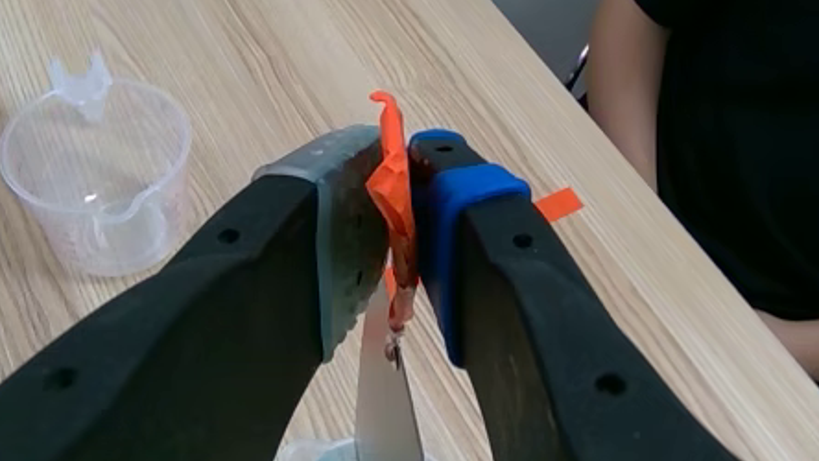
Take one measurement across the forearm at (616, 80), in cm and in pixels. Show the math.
True span ≈ 7.5 cm
Edges: (588, 78), (660, 84)
Span in pixels = √((660 - 588)² + (84 - 78)²) = 72 px
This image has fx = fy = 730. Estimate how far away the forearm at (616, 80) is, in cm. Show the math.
Depth = focal length × true span / span in pixels = 730 × 7.5 / 72 = 76.0 cm
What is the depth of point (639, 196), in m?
0.57
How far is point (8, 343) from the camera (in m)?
0.39
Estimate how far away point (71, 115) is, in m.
0.41
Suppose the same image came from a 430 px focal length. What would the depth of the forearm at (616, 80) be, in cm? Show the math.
Depth = focal length × true span / span in pixels = 430 × 7.5 / 72 = 44.8 cm
